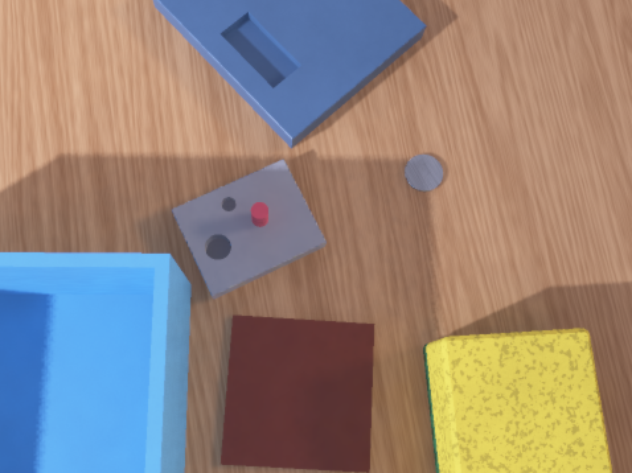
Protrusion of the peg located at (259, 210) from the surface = 15 millimetres
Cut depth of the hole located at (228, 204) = 5 millimetres
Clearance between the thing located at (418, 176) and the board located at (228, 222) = 55 millimetres
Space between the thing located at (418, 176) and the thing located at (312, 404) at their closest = 74 millimetres
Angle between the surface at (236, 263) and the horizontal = 0°
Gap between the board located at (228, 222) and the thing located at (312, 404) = 11 millimetres
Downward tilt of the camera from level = 76°
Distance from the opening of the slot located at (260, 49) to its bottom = 6 millimetres
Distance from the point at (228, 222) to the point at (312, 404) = 98 millimetres
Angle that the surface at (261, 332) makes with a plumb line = 90°
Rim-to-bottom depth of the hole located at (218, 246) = 9 millimetres
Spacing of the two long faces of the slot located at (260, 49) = 20 millimetres
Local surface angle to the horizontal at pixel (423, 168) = 0°
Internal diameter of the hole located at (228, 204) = 7 millimetres
